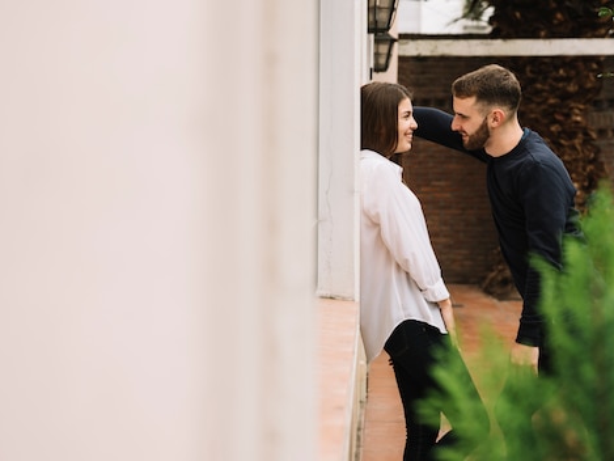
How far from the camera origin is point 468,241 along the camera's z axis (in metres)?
12.0

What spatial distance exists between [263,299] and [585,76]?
10653 mm

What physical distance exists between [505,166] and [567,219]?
0.28 m

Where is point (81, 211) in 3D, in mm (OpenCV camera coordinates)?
(-91, -8, 381)

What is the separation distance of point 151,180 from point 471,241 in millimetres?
11840

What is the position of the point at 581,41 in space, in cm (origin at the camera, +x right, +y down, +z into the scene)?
(279, -192, 951)

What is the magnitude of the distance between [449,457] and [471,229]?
37.7 feet

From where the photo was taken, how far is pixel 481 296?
35.9 feet

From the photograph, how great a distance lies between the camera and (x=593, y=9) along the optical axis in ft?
33.6

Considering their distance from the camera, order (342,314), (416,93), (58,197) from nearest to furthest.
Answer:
(58,197)
(342,314)
(416,93)

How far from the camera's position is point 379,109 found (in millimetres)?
3496

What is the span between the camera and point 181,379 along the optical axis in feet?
1.31

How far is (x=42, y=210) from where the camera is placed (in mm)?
377

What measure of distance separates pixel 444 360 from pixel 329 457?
975mm

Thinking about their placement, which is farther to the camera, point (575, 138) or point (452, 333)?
point (575, 138)

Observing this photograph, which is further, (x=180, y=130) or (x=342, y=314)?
(x=342, y=314)

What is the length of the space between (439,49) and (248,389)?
9.82 metres

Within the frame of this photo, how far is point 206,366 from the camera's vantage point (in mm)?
430

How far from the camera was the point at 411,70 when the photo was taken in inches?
470

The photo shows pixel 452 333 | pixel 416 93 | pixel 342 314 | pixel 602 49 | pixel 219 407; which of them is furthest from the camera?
pixel 416 93

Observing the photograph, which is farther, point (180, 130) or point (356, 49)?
point (356, 49)

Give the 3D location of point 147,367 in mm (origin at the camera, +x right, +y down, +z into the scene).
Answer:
(-67, 57, 395)

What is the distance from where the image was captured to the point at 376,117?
137 inches
